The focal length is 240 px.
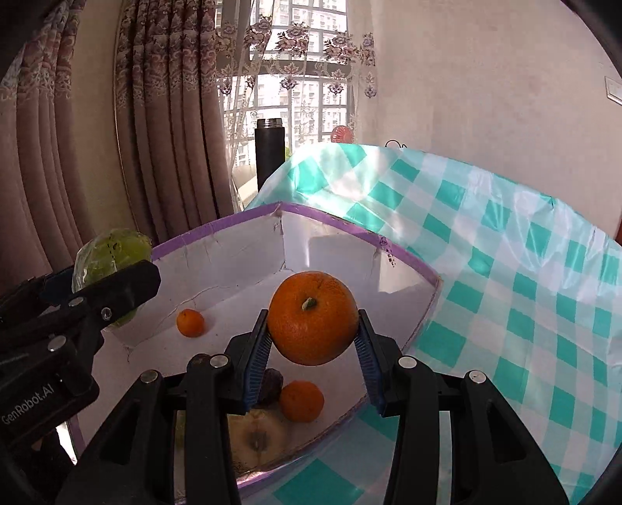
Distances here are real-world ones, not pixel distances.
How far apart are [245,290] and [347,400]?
219mm

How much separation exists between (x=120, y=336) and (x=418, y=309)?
364mm

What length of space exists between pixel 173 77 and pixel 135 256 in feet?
2.412

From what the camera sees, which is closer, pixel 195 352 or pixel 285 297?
pixel 285 297

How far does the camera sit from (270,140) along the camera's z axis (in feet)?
1.473

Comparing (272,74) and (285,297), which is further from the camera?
(272,74)

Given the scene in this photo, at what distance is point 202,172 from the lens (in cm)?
68.2

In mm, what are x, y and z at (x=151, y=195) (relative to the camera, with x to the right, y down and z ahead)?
(-540, -209, 651)

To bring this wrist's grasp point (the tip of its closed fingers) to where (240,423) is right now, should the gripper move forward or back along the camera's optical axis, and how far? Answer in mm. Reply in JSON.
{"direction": "forward", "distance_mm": 21}

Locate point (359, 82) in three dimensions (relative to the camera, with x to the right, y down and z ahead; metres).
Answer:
(0.228, -0.855, 0.931)

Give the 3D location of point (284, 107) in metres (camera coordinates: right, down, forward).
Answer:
(-0.133, -0.694, 0.948)

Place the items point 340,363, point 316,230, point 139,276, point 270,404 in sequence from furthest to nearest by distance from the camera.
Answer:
point 316,230, point 340,363, point 270,404, point 139,276

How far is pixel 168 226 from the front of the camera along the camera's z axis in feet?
2.401

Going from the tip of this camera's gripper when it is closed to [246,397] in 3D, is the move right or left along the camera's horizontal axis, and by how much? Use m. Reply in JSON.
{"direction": "left", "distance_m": 0.023}

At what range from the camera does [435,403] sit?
0.182 feet

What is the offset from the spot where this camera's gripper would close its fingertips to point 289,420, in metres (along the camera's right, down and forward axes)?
(-0.024, 0.121, 0.063)

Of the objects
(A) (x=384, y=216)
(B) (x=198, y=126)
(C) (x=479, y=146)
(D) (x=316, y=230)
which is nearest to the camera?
(D) (x=316, y=230)

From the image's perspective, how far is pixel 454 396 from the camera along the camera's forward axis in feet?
0.201

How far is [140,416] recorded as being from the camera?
0.045 metres

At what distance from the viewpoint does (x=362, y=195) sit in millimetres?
411

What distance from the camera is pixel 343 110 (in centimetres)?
107.5

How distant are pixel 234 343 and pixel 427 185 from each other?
0.503 meters

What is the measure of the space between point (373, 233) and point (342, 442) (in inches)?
8.46

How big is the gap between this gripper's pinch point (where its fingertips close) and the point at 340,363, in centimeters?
14.6

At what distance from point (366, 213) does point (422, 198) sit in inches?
6.43

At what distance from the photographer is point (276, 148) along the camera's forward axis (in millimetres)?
462
